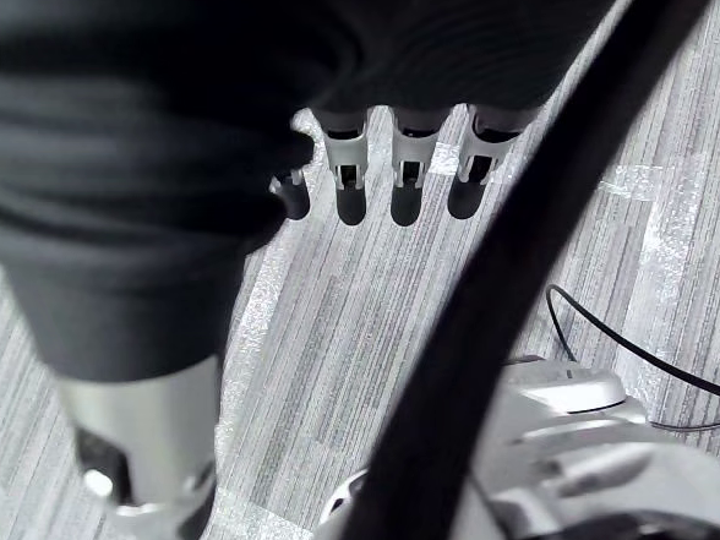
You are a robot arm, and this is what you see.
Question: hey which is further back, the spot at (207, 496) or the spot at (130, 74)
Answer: the spot at (207, 496)

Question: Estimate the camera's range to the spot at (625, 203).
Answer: roughly 60.0 cm

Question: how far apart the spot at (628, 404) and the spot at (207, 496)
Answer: roughly 25.7 cm

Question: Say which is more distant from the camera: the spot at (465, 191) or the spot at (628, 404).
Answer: the spot at (628, 404)

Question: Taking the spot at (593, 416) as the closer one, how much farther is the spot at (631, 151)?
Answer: roughly 45.0 cm

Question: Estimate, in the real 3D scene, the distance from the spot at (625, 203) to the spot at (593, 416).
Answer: roughly 56.1 cm

